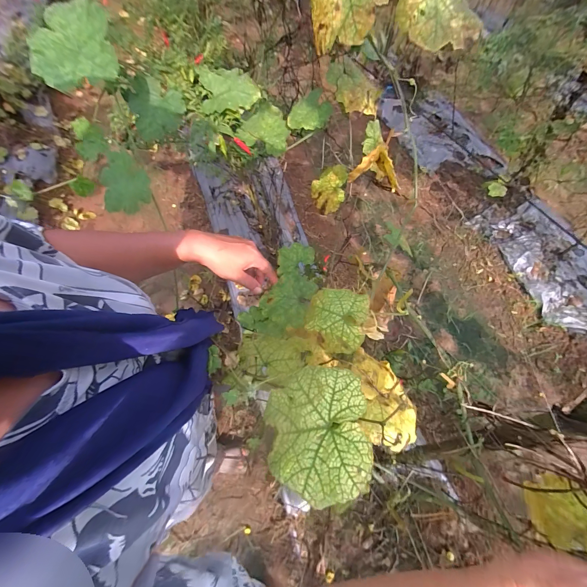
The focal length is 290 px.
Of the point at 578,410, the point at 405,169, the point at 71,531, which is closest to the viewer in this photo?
the point at 71,531

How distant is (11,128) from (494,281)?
2.859 m

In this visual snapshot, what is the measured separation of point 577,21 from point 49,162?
2673mm

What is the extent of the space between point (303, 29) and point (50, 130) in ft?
6.760

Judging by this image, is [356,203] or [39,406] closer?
[39,406]

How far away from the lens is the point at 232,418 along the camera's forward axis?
1.240 meters

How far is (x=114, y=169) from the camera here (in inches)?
18.45

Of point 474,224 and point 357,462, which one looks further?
point 474,224

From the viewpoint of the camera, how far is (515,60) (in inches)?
53.78

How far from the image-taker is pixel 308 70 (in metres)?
0.717

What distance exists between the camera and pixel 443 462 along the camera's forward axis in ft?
3.592

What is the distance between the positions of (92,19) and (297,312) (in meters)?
0.529

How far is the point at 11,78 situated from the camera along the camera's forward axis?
1788 mm

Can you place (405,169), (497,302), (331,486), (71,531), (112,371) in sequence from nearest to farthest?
(71,531), (112,371), (331,486), (497,302), (405,169)

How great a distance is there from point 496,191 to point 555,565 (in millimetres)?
1640

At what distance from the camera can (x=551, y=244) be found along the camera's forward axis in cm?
155.3

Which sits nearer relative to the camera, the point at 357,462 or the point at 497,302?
the point at 357,462

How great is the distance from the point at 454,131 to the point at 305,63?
1895mm

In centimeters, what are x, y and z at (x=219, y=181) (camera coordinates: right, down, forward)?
(-41.4, -62.7, 162.6)

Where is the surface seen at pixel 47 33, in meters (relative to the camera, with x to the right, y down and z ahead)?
(-0.317, -0.334, 0.372)

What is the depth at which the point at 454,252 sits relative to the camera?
1.671 m

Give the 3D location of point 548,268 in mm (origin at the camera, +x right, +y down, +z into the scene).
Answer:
(1346, -133, 1528)

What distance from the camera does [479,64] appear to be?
1.571 metres
